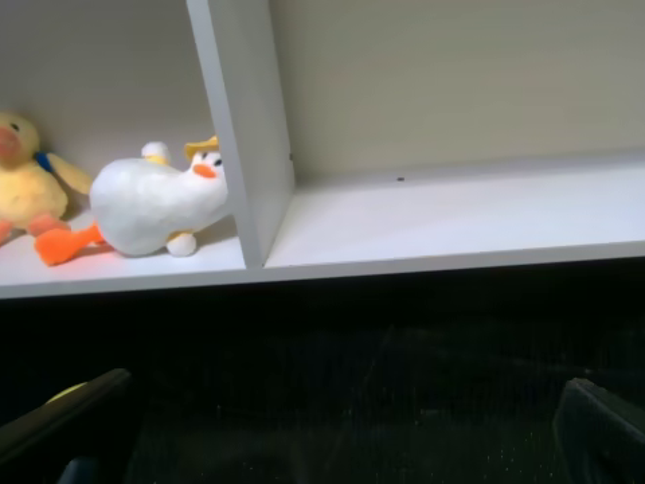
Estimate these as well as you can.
Would point 497,369 be more than 20 cm from the camera in this shot?
a: No b: Yes
b
What's the camera's distance to point 126,66?
a: 26.3 cm b: 42.8 cm c: 10.0 cm d: 16.2 cm
b
From this vantage point, how far off is point 340,444?
a: 15.2 cm b: 52.9 cm c: 8.2 cm d: 28.4 cm
d
In terms of depth, which comes first from the camera: point 304,135 or point 186,420?
a: point 186,420 b: point 304,135
a
Estimate how far point 304,135 lies from point 186,420 in the physical scene.
a: 16.4 cm b: 29.1 cm c: 9.2 cm d: 51.9 cm
b
